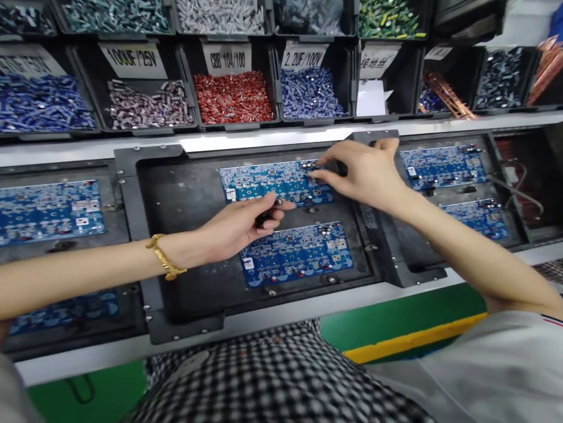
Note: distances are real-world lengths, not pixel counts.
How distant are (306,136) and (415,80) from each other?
0.690 feet

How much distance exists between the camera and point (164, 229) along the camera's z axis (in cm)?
25.4

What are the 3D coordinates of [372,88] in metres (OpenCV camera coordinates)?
(0.221, -0.403, 0.499)

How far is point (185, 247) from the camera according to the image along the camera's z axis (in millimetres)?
175

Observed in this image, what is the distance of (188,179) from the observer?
26.3 cm

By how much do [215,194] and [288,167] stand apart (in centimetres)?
12.0

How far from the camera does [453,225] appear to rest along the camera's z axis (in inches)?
10.04

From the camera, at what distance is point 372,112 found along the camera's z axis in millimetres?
513

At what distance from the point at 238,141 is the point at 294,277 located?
27.0cm

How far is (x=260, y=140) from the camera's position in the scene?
0.287m

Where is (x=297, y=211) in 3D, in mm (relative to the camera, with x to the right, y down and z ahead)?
(22, -1, 296)

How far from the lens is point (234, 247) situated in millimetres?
204

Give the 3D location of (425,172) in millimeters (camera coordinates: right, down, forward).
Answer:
(247, -90, 359)

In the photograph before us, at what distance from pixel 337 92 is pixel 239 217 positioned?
317 mm

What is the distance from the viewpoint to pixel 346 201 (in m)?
0.314

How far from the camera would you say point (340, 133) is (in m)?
0.327

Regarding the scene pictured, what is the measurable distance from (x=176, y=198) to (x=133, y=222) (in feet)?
0.225

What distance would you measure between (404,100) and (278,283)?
45.7cm
